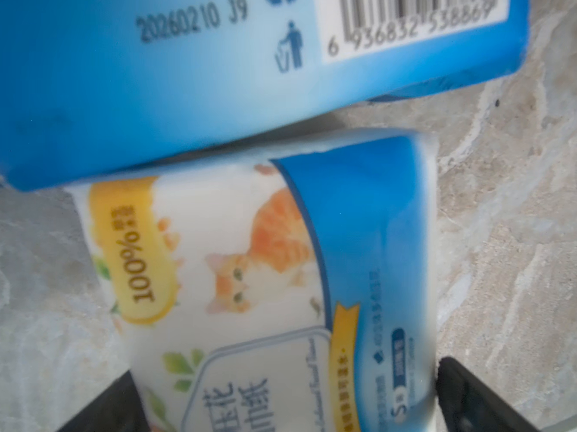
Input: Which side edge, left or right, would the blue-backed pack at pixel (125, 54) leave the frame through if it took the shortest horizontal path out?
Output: Left.
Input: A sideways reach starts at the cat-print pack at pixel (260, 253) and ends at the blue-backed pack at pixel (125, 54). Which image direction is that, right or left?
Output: Left.
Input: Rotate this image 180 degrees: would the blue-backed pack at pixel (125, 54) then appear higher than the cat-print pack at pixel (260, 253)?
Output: No.
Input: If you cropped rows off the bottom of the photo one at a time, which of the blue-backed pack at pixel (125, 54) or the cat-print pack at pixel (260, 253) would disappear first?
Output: The cat-print pack.
